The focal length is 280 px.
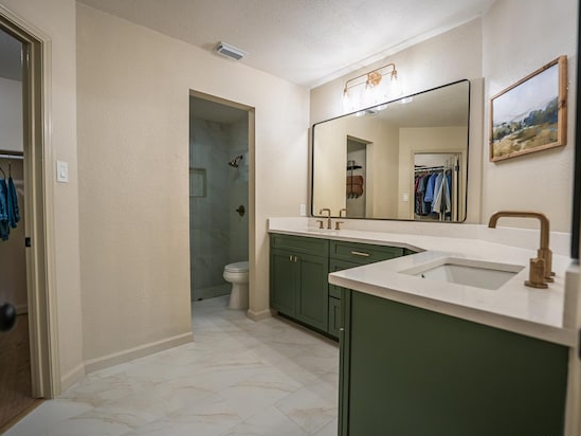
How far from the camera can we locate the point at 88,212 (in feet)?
6.12

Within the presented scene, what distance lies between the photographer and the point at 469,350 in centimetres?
72

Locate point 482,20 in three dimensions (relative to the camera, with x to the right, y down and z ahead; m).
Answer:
(1.32, -1.36, 1.94)

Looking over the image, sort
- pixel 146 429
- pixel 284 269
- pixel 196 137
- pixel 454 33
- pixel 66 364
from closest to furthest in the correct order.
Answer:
pixel 146 429 → pixel 66 364 → pixel 454 33 → pixel 284 269 → pixel 196 137

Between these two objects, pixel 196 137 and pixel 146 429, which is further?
pixel 196 137

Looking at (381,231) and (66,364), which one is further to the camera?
(381,231)

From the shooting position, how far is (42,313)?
1601 millimetres

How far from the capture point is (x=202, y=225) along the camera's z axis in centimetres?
381

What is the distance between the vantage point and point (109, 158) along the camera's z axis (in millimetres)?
1943

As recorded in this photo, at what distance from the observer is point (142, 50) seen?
208cm

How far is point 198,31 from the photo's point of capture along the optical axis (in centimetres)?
214

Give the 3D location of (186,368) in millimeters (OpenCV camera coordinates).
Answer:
(-725, 1053, 1952)

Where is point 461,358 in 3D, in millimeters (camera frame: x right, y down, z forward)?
(445, 364, 730)

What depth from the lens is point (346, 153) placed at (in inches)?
111

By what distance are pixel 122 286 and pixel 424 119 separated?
2.66 meters

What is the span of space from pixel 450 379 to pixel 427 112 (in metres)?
2.09

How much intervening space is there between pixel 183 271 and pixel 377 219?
1.77m

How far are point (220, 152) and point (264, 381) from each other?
10.0 ft

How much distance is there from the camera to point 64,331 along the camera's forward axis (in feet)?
5.58

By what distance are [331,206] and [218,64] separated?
1.72 metres

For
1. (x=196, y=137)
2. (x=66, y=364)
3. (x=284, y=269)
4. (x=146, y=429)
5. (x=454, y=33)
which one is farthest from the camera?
(x=196, y=137)

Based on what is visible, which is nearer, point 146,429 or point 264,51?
point 146,429

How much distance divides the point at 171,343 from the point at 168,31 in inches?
96.1
